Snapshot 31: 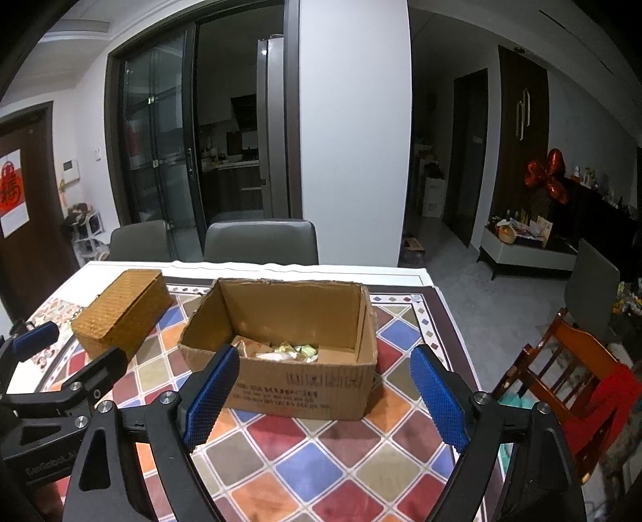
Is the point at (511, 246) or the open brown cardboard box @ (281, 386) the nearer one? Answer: The open brown cardboard box @ (281, 386)
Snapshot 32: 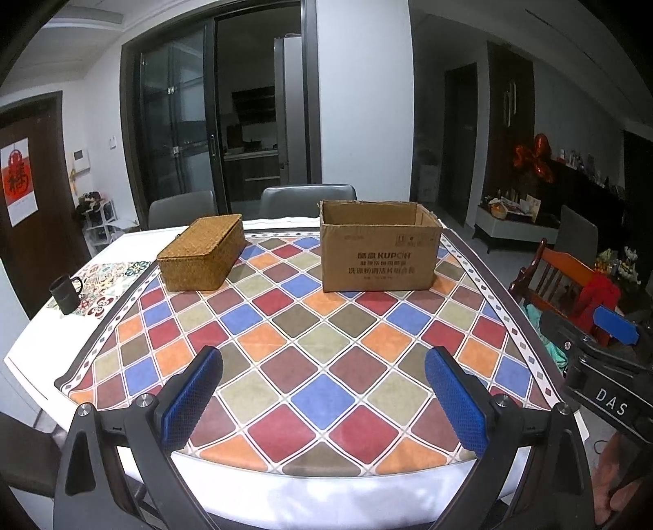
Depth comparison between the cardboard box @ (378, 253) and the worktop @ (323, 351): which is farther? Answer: The cardboard box
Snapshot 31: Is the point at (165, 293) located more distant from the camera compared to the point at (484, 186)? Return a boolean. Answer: False
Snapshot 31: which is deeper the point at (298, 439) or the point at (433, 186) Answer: The point at (433, 186)
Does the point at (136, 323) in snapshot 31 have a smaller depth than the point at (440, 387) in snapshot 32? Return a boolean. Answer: False
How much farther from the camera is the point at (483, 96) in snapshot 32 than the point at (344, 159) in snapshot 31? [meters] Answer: 0.495 metres
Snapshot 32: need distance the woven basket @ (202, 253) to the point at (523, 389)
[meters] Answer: 0.653 metres
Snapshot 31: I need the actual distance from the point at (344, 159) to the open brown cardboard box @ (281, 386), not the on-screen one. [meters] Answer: 1.212 metres
